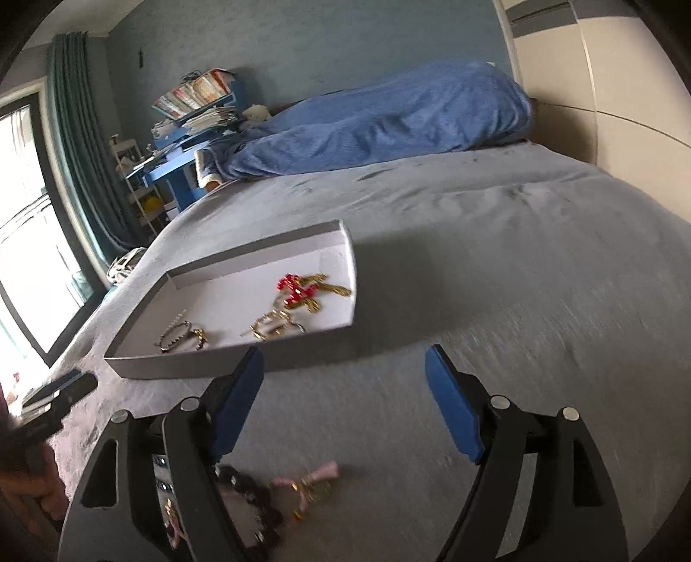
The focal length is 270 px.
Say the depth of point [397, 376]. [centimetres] Somewhere near 17.1 cm.
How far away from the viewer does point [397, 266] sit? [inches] I'd estimate 11.0 in.
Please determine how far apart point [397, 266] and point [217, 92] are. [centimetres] I get 180.1 cm.
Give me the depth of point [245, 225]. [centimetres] Its depth is about 54.6 cm.
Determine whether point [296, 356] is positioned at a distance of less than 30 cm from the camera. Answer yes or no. Yes.
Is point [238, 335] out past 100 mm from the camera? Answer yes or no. Yes.
